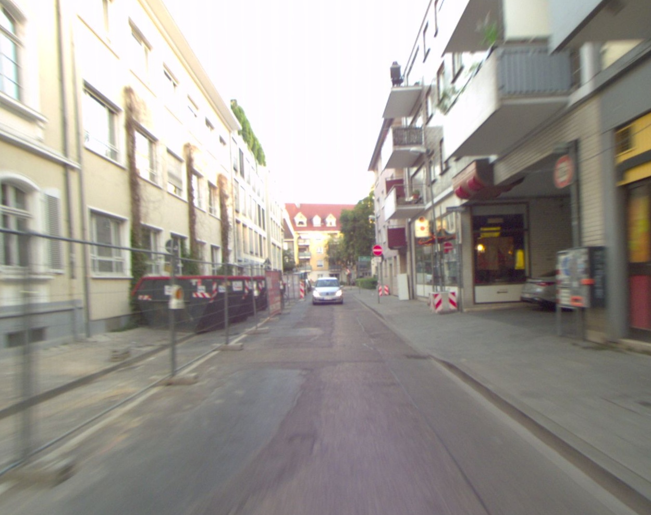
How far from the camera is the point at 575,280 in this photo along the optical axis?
27.4 ft

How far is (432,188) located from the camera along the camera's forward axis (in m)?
21.1

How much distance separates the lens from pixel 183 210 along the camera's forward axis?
23.6 metres

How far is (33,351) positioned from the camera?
10.9m

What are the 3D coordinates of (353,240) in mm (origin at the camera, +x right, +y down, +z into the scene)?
(3686, -2154, 63448)

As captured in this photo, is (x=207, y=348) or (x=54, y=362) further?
(x=207, y=348)

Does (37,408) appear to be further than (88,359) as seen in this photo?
No

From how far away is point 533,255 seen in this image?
16722mm

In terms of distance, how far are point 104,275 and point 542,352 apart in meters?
13.2

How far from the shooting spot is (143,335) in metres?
15.3

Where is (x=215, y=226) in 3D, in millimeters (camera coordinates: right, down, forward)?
(-6923, -1874, 29919)

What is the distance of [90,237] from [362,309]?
12792 mm

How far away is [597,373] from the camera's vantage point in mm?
6827

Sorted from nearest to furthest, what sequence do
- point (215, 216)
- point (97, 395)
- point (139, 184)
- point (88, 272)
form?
point (97, 395)
point (88, 272)
point (139, 184)
point (215, 216)

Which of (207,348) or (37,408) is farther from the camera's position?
(207,348)

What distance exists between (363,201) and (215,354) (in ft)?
180

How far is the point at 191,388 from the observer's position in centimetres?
706

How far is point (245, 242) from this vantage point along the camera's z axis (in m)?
41.3

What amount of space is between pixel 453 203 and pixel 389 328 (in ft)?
18.4

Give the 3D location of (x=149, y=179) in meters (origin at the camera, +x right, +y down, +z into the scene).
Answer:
(-7.33, -3.19, 20.10)

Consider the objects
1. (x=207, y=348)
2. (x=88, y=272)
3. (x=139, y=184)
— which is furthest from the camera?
(x=139, y=184)

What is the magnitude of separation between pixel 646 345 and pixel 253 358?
709 centimetres

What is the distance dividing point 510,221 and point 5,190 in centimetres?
1523
